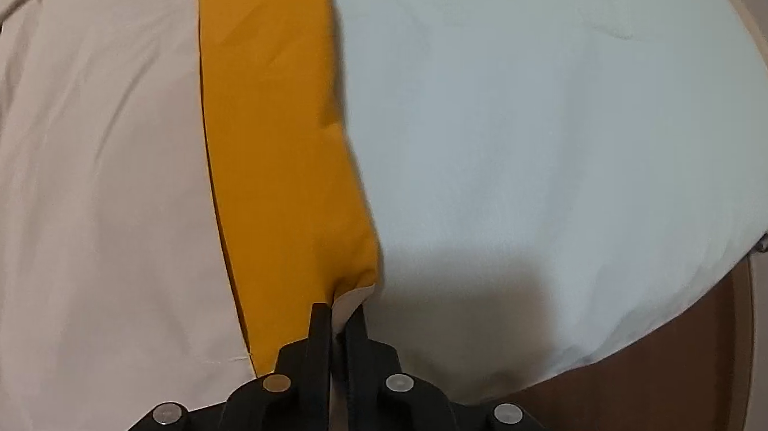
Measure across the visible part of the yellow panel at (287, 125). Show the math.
Physical span ≈ 5.7 cm
Edge pixels: (205, 141), (342, 115)
Apparent span = √((342 - 205)² + (141 - 115)²) = 139 px
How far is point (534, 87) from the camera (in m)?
0.162
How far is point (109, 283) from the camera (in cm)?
14.3
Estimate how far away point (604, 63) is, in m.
0.166
